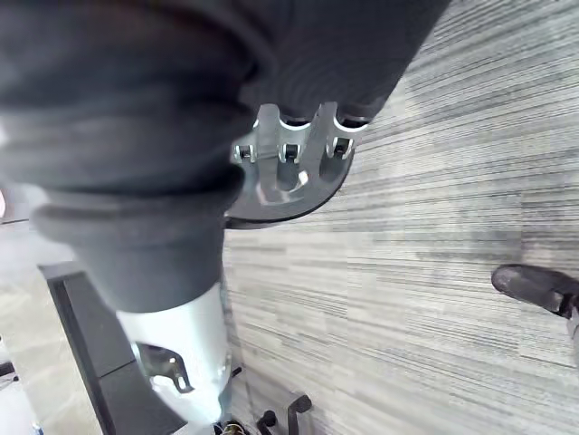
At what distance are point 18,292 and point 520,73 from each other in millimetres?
1267

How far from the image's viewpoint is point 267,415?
1279 mm

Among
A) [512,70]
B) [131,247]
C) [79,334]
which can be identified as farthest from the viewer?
[79,334]

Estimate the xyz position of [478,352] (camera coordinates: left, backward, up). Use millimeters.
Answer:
(-432, -599, -275)

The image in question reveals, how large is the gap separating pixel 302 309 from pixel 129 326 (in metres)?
0.87

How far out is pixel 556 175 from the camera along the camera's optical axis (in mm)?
448

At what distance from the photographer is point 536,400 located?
536mm

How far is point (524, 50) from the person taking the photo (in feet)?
1.42

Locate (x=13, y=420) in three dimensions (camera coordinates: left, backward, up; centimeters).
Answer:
(103.4, -100.6, -74.0)

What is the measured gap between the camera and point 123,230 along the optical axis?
0.10m

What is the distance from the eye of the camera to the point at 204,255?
121 mm

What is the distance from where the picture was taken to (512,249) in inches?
20.27

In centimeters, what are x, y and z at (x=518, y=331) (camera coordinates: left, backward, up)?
(-47.0, -53.6, -20.4)

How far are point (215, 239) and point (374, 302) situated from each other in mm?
738

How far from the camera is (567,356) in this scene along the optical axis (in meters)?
0.49

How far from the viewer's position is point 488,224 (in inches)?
20.93

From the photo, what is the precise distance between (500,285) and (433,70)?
438mm

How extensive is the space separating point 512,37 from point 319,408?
117.9 cm

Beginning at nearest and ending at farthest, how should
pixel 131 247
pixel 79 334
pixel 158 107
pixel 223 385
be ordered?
1. pixel 158 107
2. pixel 131 247
3. pixel 223 385
4. pixel 79 334

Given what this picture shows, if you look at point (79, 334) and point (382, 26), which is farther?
point (79, 334)

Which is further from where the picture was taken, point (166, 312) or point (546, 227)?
point (546, 227)

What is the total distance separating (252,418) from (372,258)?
4.128 ft

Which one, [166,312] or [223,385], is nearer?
[166,312]
